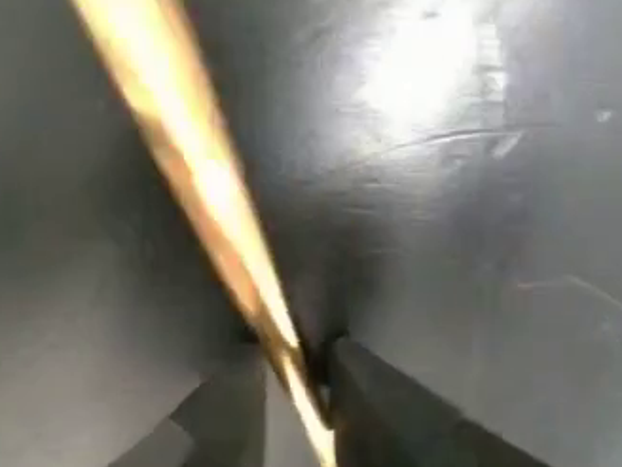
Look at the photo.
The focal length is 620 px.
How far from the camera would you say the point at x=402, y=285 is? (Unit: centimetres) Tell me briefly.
The point at x=402, y=285 appears at a camera distance of 10.3 centimetres.
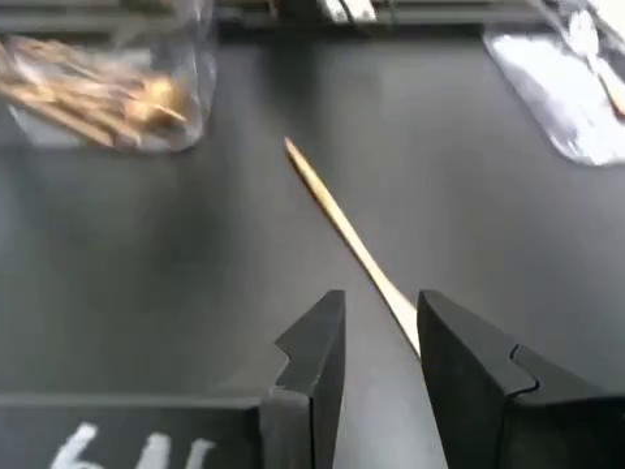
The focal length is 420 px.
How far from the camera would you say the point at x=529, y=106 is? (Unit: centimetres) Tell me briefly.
The point at x=529, y=106 appears at a camera distance of 40.8 centimetres.
